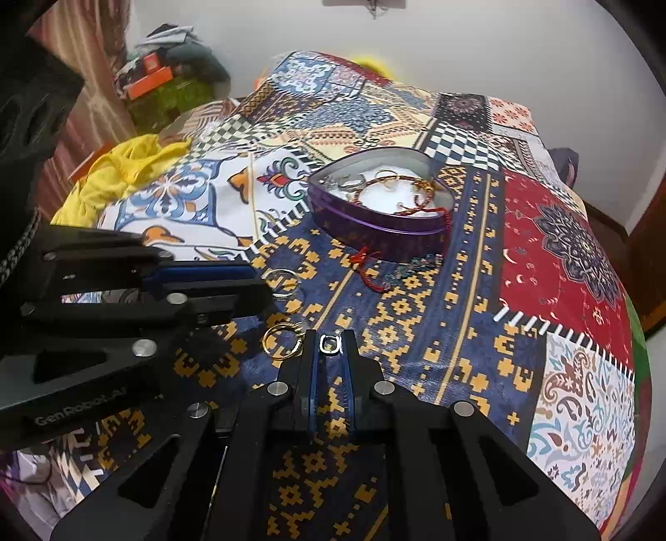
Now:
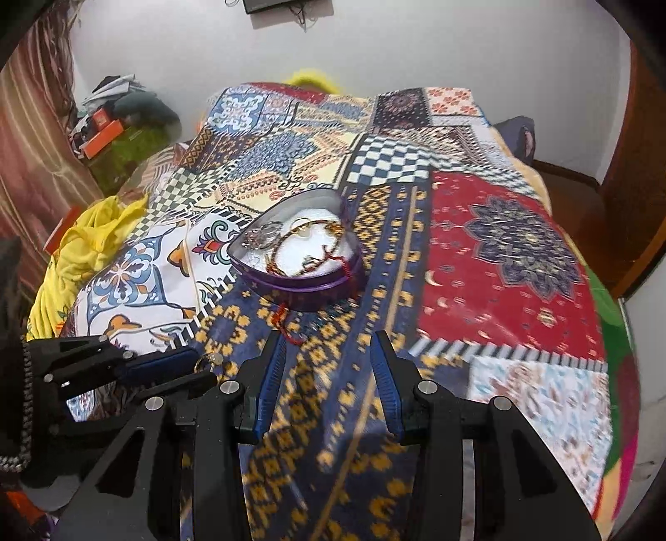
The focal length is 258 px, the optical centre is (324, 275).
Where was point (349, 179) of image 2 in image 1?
[426, 152]
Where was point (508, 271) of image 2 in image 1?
[569, 267]
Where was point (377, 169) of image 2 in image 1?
[452, 151]
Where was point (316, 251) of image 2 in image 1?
[406, 201]
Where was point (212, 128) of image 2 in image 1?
[274, 84]
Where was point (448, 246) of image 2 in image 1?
[519, 232]
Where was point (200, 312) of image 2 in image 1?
[258, 241]
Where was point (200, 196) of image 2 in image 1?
[264, 136]
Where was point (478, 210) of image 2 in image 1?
[543, 210]
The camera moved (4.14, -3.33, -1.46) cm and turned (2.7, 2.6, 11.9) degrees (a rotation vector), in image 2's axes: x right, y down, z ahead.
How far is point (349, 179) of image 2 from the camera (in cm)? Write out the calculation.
Same point in image 1: (426, 152)
Lens distortion: too large to triangulate
Depth by eye ≈ 25.5 cm
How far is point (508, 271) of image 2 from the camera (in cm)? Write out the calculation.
Same point in image 1: (569, 267)
Lens distortion: too large to triangulate
Depth by eye ≈ 14.8 cm
